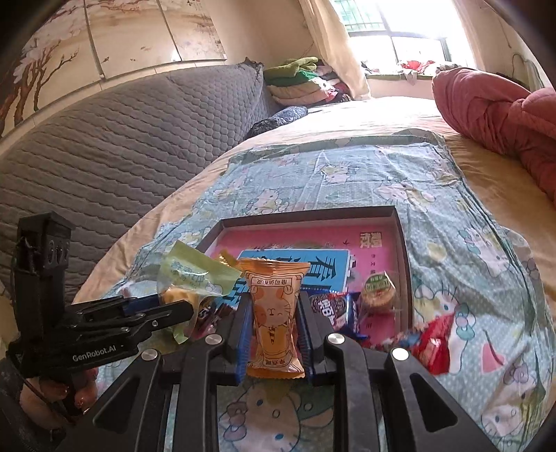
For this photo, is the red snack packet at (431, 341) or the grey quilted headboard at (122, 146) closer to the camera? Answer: The red snack packet sits closer.
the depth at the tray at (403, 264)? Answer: I'd say 19.6 cm.
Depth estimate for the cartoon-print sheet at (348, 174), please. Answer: Looks like 43.0 cm.
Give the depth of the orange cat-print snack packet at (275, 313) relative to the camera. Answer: It's about 10.9 cm away.
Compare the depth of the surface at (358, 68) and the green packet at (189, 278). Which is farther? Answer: The surface at (358, 68) is further away.
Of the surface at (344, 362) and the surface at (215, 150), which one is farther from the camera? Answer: Farther: the surface at (215, 150)
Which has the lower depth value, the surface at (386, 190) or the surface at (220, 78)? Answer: The surface at (386, 190).
